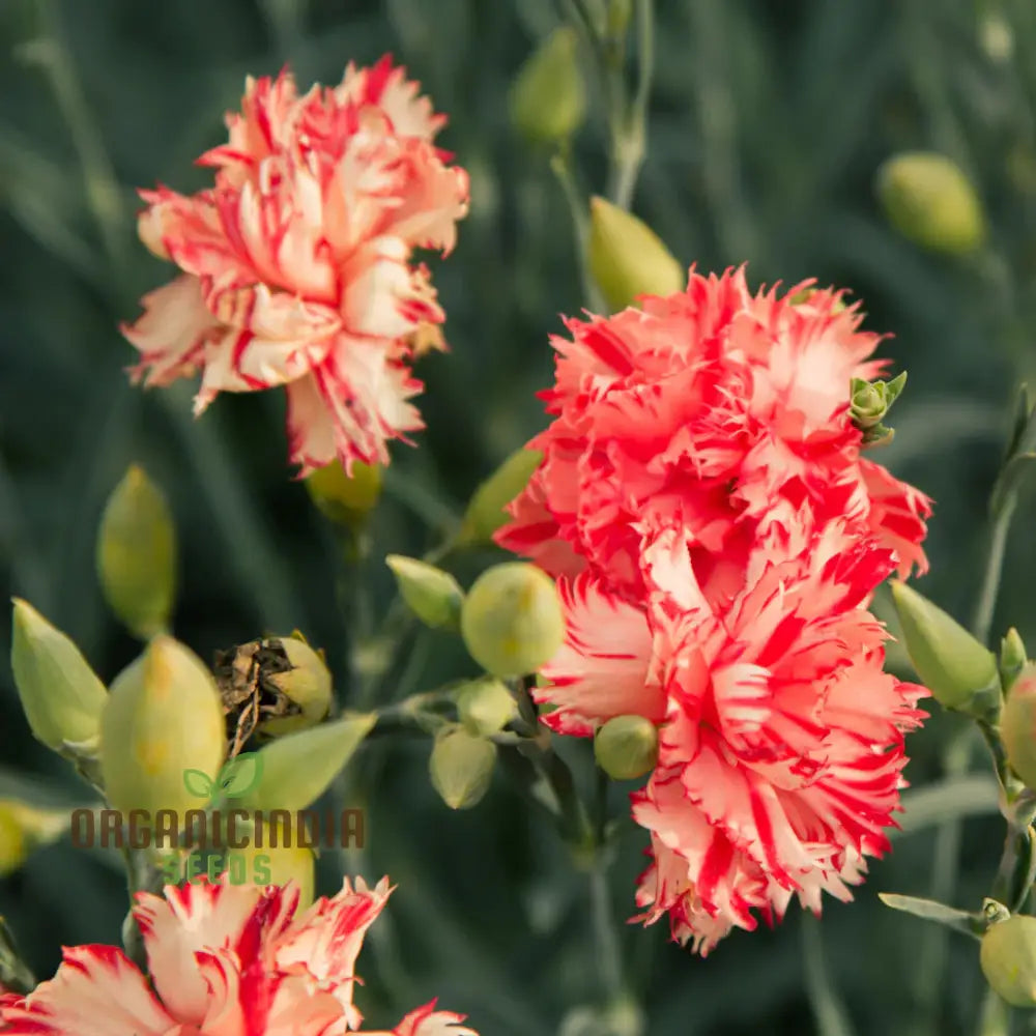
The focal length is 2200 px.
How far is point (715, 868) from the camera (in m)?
0.306
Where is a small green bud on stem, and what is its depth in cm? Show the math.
Pixel: (947, 656)
Opposite edges: (892, 584), (994, 715)
Size in pixels = √((994 - 892)² + (715 - 584)²) = 166 px
Actual size ≈ 2.4 cm
Distance = focal length · actual size / size in pixels = 2200 · 2.4 / 166 = 31.8 cm
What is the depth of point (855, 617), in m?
0.310
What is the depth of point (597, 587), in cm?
31.9
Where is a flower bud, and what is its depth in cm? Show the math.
Pixel: (161, 729)
Opposite edges: (142, 808), (179, 644)
Size in pixels = √((179 - 142)² + (808 - 644)²) = 168 px
Actual size ≈ 2.3 cm
Distance = focal length · actual size / size in pixels = 2200 · 2.3 / 168 = 30.1 cm
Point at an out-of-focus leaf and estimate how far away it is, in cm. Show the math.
Pixel: (932, 912)
Opposite edges: (878, 894), (979, 923)
Size in pixels = √((979 - 878)² + (923 - 894)²) = 105 px
Actual size ≈ 1.5 cm
Distance = focal length · actual size / size in pixels = 2200 · 1.5 / 105 = 31.4 cm
